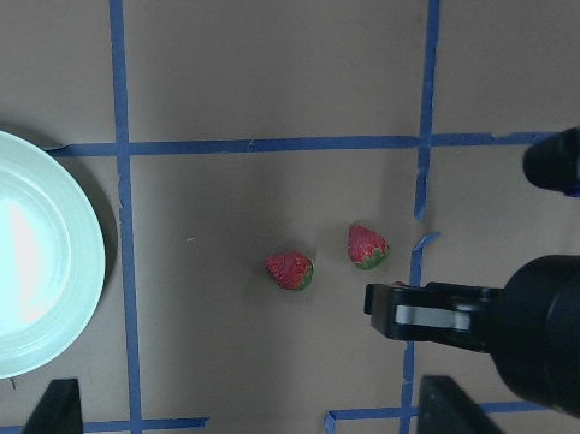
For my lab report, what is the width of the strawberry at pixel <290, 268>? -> 3.5 centimeters
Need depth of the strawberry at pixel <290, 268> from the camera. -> 43.6 centimeters
